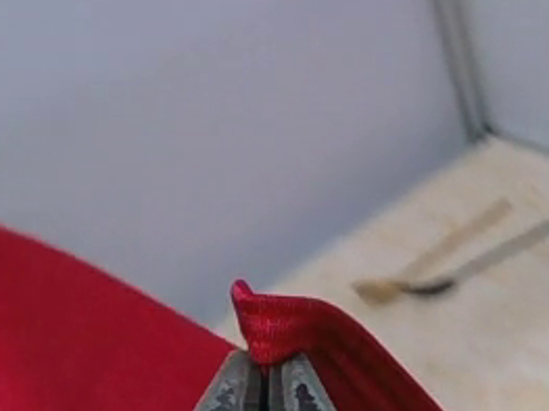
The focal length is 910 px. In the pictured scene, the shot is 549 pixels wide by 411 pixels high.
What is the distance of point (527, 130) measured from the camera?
3.558 feet

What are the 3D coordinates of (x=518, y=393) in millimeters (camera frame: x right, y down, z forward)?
(209, 161, 761)

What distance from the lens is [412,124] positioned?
1.11 m

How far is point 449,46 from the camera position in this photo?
1.09 metres

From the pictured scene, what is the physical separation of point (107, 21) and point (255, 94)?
186 millimetres

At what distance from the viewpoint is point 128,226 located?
95.2 cm

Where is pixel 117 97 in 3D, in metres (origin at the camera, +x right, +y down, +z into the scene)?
(-0.154, -0.107, 0.904)

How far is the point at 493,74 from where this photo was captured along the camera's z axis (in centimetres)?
108.7

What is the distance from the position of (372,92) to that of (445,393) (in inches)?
15.99

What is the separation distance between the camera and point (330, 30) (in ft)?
3.30

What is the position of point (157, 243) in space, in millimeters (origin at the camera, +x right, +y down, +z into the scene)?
(-125, 41, 976)

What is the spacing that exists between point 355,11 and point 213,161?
0.23m

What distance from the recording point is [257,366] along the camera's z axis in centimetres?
13.3

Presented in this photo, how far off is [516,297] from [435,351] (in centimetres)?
9.9

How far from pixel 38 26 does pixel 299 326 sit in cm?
75.8

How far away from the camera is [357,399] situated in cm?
14.8

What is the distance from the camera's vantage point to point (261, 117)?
99.7 cm
